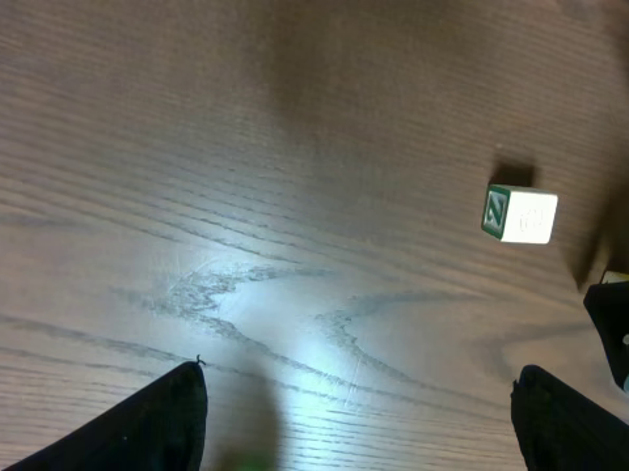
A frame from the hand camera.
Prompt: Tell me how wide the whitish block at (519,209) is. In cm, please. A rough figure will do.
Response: 4

